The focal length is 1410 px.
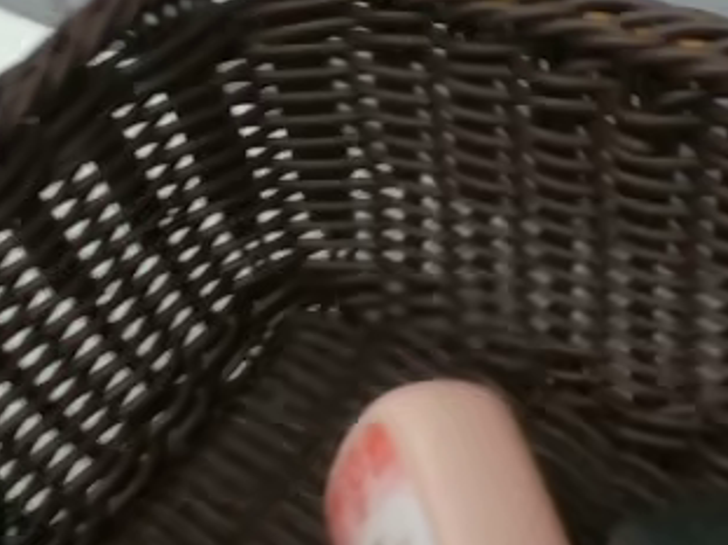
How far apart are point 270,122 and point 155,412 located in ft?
0.266

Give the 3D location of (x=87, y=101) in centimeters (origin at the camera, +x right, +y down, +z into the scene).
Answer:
(-6.5, -4.0, 33.2)

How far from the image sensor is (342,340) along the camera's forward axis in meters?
0.383

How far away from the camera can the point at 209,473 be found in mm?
361

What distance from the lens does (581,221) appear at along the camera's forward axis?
1.092 feet

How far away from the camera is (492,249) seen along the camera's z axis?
0.358 meters

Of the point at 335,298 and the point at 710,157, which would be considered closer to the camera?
the point at 710,157

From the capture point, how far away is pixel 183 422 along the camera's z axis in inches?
14.58

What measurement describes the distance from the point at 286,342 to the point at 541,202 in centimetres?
8.8

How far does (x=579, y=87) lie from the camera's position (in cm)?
30.8

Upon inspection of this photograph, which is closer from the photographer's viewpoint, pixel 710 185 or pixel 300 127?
pixel 710 185

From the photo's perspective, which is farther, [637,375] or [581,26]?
[637,375]

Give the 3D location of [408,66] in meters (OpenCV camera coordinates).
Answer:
(0.011, -0.050, 0.339)

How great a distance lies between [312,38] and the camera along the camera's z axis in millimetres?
351

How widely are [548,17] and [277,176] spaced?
0.334 feet

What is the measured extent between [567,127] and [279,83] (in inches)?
3.22

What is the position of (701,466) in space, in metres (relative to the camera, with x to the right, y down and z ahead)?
(0.079, 0.045, 0.338)

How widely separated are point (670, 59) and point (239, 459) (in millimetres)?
151

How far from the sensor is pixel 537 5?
30.7cm

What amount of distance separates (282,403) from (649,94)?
0.432 feet

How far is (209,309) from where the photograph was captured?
38.0 cm
